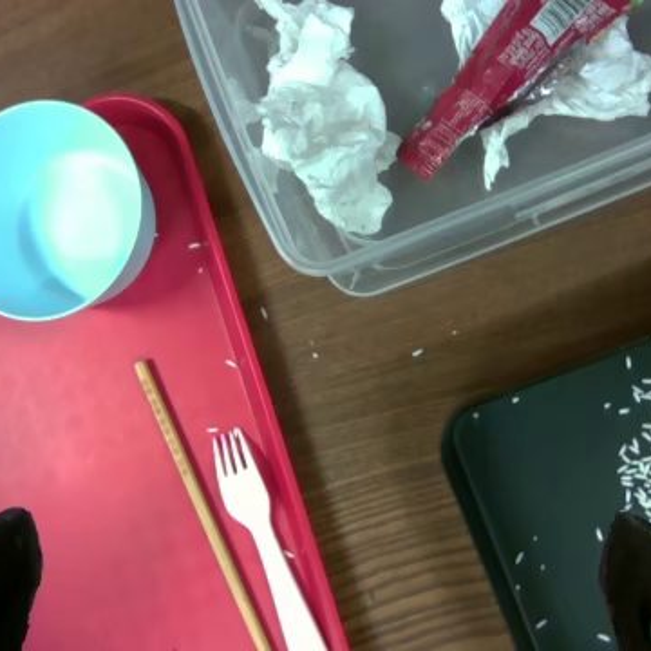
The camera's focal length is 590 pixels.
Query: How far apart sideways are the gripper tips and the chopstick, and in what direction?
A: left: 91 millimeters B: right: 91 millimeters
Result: A: left: 91 millimeters
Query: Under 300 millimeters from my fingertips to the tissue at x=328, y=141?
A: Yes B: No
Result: A: Yes
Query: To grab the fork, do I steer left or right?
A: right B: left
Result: B: left
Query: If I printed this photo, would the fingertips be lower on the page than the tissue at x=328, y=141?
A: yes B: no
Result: A: yes
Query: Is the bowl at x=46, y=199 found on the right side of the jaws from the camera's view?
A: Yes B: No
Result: B: No
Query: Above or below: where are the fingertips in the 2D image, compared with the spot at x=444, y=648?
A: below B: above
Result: B: above
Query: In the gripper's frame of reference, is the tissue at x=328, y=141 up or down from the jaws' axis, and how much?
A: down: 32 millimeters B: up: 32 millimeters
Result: B: up: 32 millimeters
